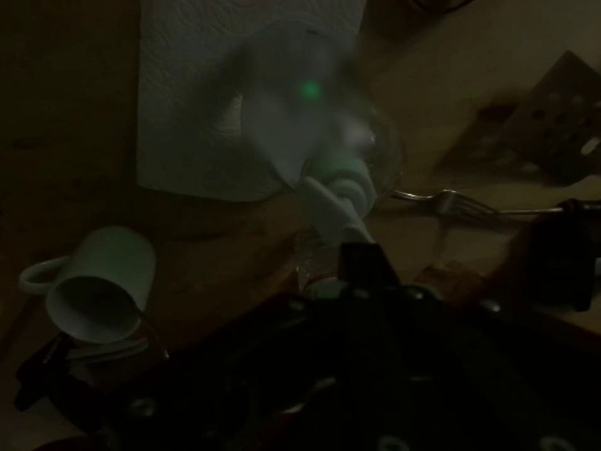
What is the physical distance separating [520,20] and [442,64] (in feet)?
0.221

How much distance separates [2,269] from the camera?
146.4cm

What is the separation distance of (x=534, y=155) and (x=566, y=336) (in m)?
0.382

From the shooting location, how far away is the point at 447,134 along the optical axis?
0.438m

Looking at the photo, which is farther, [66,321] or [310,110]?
[66,321]

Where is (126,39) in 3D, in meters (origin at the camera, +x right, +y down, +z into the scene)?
(-0.141, -0.151, 0.366)

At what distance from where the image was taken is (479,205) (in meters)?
0.479

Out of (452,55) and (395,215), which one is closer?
(452,55)

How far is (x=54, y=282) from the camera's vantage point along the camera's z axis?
0.372 metres

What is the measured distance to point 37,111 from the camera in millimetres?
391

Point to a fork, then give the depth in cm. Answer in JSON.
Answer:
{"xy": [456, 203], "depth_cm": 47.6}

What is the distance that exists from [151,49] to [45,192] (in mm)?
180

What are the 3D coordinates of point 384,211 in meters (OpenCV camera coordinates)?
(0.086, -0.014, 0.478)

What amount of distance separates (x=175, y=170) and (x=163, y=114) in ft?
0.173

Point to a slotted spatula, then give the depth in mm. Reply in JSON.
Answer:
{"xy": [575, 119], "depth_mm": 430}

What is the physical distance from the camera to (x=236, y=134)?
41.2 centimetres

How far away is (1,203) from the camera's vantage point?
43.5 cm

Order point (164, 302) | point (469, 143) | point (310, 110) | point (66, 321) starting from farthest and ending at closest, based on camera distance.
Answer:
1. point (164, 302)
2. point (469, 143)
3. point (66, 321)
4. point (310, 110)

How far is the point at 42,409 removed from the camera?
20.05 inches
